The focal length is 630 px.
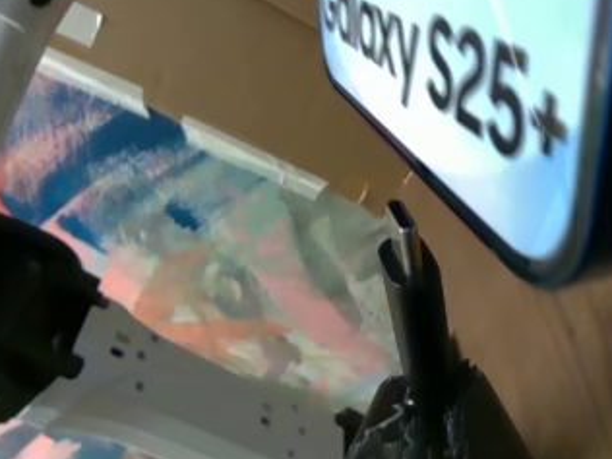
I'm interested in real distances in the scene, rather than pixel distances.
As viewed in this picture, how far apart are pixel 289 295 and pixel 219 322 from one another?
0.441 feet

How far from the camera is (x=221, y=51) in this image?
0.902 metres

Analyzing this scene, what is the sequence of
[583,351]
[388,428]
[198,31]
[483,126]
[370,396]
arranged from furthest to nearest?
[370,396], [198,31], [583,351], [388,428], [483,126]

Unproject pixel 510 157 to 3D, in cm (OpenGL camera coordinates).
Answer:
(1.6, 0.6, -4.7)

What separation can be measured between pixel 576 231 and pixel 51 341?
0.367m

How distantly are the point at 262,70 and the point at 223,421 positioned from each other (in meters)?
0.613

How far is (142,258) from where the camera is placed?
1.101 meters

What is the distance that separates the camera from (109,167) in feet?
3.334

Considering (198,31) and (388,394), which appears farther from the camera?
(198,31)

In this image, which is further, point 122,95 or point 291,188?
point 291,188

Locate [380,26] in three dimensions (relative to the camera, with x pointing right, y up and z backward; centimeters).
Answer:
(0.9, 2.4, -7.3)

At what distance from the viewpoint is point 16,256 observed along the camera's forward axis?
0.367m

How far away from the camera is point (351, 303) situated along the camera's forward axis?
3.725 feet

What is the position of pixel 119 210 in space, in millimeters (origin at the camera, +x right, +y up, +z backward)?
(-287, 32, -1054)

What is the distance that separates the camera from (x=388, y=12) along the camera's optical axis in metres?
0.070

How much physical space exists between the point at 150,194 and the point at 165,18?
284mm

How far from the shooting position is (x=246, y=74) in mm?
919

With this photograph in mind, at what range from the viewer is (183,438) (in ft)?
1.307

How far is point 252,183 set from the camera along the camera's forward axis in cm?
102.6

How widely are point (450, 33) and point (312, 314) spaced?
3.645 feet

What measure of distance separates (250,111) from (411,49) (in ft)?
2.958

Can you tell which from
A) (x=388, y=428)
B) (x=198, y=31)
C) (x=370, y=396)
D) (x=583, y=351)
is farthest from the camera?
(x=370, y=396)

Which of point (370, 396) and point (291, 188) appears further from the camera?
point (370, 396)
